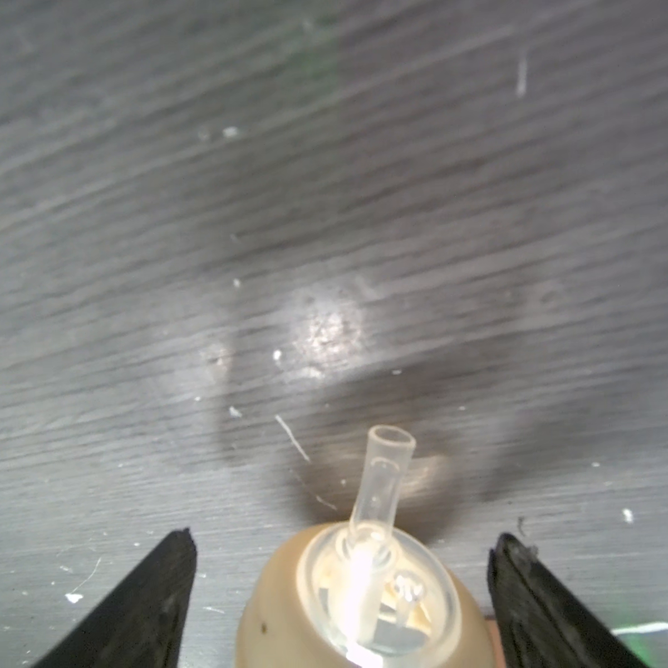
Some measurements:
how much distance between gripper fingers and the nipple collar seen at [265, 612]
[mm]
24
